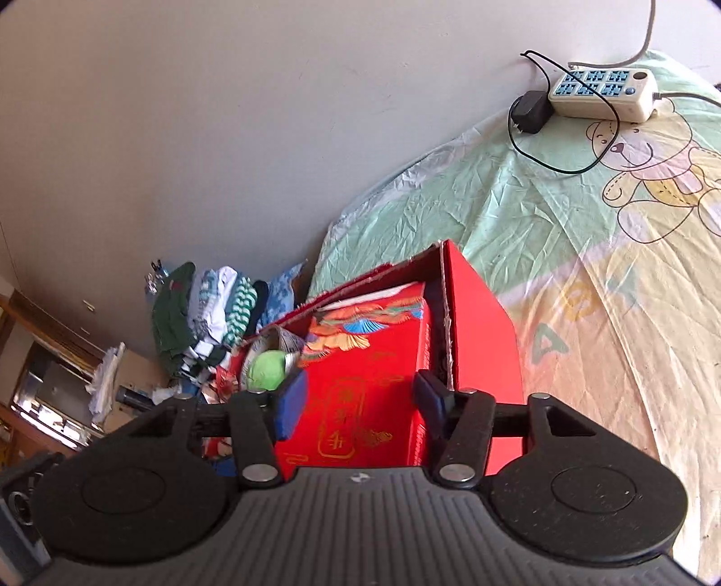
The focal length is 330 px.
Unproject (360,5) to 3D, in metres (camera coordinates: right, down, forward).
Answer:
(-0.002, -0.431, 0.368)

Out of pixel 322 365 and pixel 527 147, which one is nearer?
pixel 322 365

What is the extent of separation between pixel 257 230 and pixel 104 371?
0.96m

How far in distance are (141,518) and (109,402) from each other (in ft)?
4.39

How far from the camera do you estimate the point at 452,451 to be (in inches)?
2.47

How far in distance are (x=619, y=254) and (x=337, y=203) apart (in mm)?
555

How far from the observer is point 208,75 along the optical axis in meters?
0.48

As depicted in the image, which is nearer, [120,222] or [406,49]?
[406,49]

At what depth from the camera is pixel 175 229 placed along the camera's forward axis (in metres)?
0.82

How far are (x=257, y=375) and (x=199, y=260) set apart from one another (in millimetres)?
810

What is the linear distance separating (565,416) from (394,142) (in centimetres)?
57.4

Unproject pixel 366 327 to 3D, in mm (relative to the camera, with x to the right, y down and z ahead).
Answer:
(3, 21, 200)

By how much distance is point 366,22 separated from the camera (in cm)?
39.1

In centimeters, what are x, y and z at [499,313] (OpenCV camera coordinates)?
(11.4, 1.7, 26.1)

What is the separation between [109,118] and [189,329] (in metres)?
0.54

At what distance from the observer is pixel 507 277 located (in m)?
0.33

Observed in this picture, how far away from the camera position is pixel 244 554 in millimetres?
36

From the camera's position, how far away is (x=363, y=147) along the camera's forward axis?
57.9 cm

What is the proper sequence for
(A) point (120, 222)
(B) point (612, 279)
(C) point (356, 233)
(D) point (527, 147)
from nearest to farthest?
1. (B) point (612, 279)
2. (D) point (527, 147)
3. (C) point (356, 233)
4. (A) point (120, 222)

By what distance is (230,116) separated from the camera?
54.9cm

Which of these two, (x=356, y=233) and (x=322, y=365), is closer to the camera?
(x=322, y=365)

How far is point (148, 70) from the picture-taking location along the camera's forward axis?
0.45 m

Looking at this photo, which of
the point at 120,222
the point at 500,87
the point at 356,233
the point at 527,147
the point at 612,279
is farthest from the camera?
the point at 120,222
